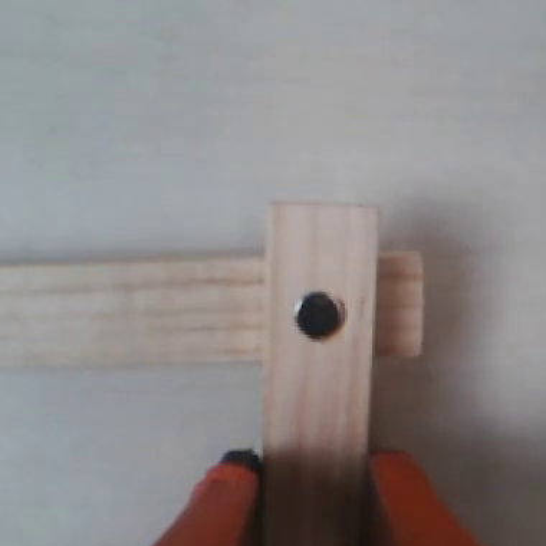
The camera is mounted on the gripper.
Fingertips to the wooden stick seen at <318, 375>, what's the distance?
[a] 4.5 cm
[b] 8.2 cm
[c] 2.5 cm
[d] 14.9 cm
c
